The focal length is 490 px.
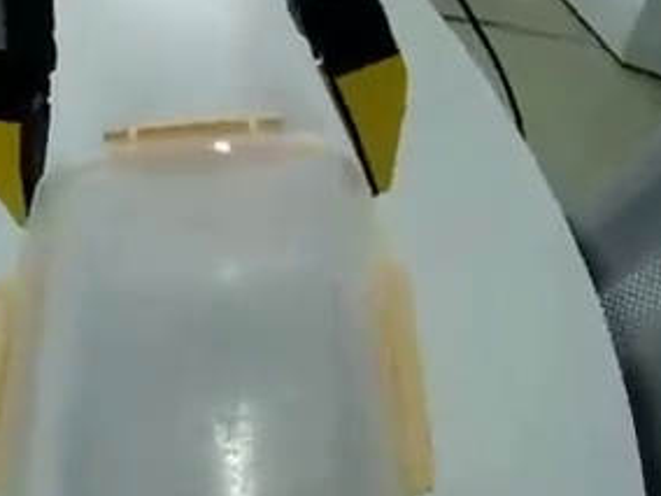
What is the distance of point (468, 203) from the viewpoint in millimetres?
261

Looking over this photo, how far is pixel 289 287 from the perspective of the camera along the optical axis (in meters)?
0.154

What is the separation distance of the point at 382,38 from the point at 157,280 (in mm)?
100

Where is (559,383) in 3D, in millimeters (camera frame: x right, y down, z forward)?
(113, 58, 211)

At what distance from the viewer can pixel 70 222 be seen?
15.0cm

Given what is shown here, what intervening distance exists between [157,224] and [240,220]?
28mm

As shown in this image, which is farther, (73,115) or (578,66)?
(578,66)

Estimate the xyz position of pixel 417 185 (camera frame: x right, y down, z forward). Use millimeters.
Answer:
(48, -34, 264)

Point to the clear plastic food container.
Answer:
(208,427)

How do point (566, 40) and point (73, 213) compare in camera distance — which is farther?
point (566, 40)

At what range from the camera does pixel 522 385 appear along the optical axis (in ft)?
0.681

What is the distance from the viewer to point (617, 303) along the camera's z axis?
25.0cm

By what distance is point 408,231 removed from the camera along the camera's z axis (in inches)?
9.66

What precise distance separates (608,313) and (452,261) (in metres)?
0.108

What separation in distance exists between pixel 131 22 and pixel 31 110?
27.0cm

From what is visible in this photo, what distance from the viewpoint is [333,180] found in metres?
0.175

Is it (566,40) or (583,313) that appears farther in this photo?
(566,40)

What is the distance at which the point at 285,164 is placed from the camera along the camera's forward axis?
0.566ft
